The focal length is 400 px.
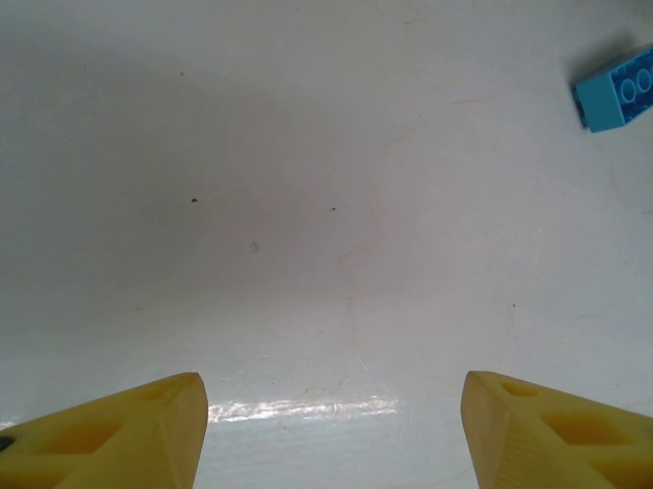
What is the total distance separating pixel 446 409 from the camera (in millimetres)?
206

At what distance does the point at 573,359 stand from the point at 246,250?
8.36 inches

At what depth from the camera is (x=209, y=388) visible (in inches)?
6.27

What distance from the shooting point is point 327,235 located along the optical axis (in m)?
0.177

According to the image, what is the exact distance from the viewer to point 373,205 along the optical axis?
186mm

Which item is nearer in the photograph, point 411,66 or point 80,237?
point 80,237

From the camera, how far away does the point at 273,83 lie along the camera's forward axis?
16.6cm

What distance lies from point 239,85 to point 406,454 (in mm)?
188

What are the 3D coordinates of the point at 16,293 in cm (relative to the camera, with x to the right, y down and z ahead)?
(-10.4, 1.7, 13.4)

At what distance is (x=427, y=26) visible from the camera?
0.642 ft

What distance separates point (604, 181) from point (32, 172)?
29.9 centimetres

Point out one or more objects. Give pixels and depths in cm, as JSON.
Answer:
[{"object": "counter", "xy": [306, 204], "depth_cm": 17.3}]

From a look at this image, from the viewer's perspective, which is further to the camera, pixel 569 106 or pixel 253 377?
pixel 569 106

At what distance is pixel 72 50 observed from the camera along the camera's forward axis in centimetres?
13.8

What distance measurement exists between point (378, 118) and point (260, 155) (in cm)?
5.9

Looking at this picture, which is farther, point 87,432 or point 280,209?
point 280,209

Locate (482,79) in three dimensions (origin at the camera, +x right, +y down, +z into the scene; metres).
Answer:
(0.082, -0.087, 0.210)

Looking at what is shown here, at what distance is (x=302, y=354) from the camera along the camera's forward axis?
17.4cm
